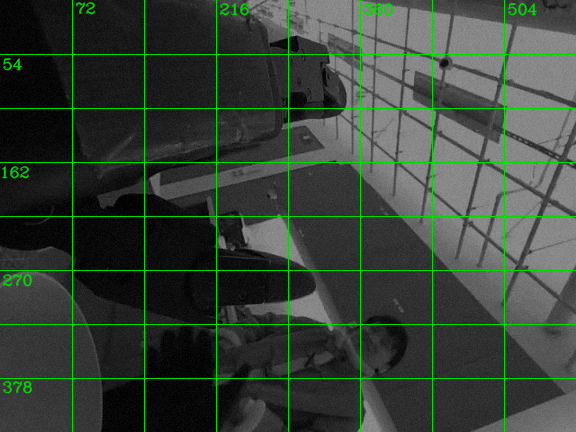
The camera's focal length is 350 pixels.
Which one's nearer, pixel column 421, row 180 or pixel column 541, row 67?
pixel column 541, row 67
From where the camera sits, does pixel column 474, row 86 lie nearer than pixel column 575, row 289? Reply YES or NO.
NO
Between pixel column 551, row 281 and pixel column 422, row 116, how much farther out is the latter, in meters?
0.86 m
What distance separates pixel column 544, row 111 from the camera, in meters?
2.36 m
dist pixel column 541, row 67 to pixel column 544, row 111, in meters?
0.28 m
